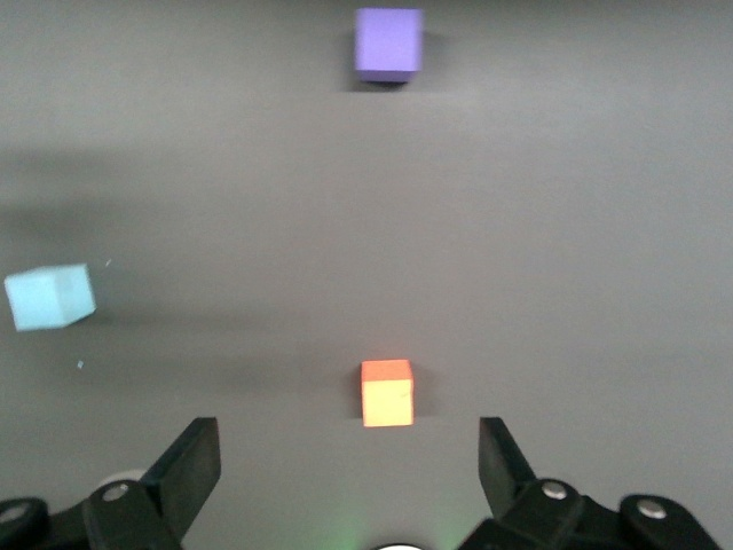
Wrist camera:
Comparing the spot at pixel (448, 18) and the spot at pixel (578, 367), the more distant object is the spot at pixel (578, 367).
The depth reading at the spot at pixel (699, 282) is 583 mm.
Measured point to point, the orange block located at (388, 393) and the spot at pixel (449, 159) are 298 mm apart.
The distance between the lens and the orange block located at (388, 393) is 548 mm.
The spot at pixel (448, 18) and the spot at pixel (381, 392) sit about 450 mm from each other.
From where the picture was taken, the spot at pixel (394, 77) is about 497 mm away.
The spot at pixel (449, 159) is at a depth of 545 mm.
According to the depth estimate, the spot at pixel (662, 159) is 548 mm from the camera.
